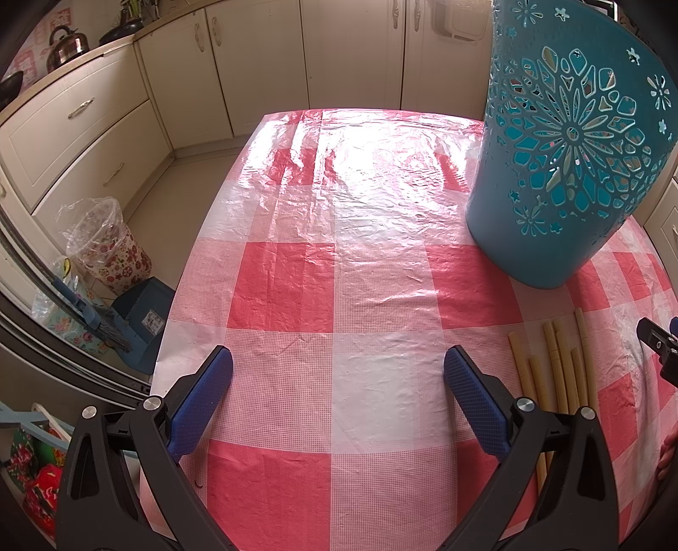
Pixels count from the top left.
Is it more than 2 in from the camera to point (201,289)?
Yes
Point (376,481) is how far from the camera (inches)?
It's roughly 3.3 in from the lens.
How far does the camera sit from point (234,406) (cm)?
Maybe 10.1 cm.
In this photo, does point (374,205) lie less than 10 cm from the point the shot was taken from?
No
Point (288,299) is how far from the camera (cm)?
Close to 13.4 cm.
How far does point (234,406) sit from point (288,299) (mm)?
Approximately 61 mm.
